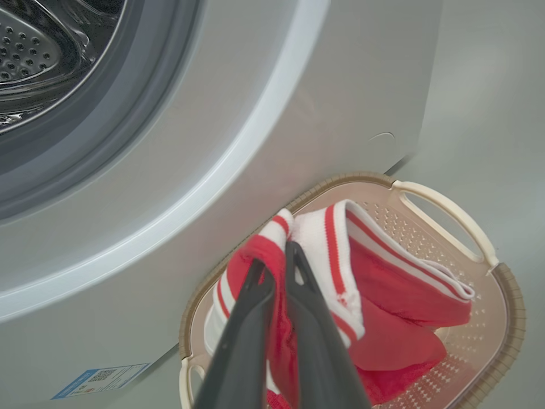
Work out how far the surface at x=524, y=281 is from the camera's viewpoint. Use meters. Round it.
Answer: ~0.36 meters
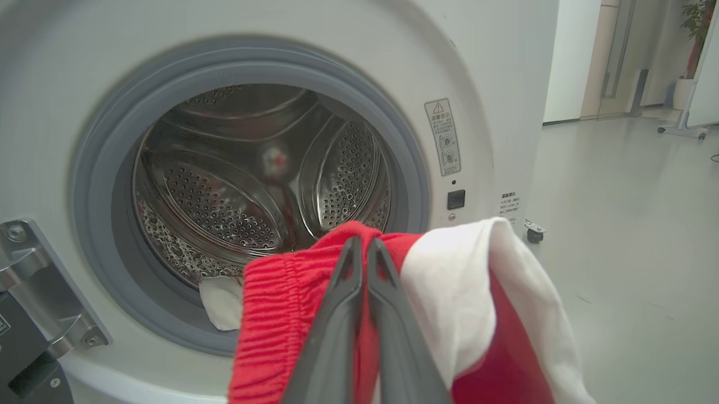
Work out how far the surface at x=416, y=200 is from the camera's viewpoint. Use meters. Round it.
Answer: ~0.29 meters
